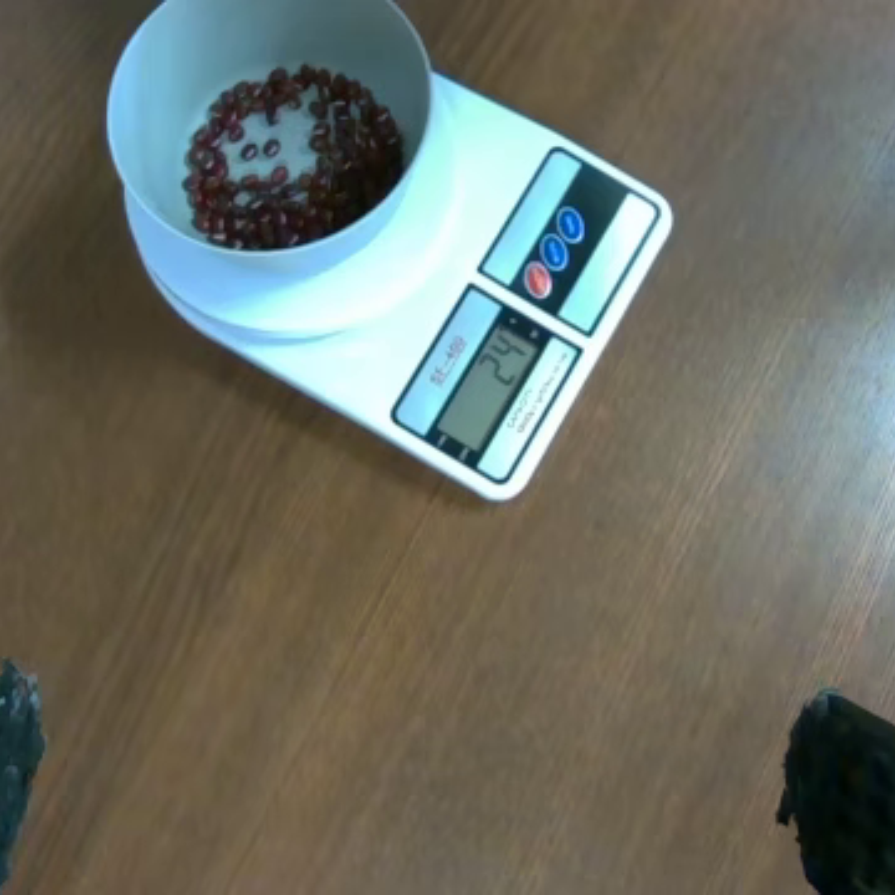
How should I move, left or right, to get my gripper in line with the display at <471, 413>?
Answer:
right
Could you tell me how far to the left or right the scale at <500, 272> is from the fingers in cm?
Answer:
3.2 cm to the right
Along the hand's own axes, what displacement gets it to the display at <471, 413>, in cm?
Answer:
1.9 cm to the right / 6.2 cm down / 23.6 cm forward
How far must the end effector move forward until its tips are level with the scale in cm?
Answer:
27.1 cm
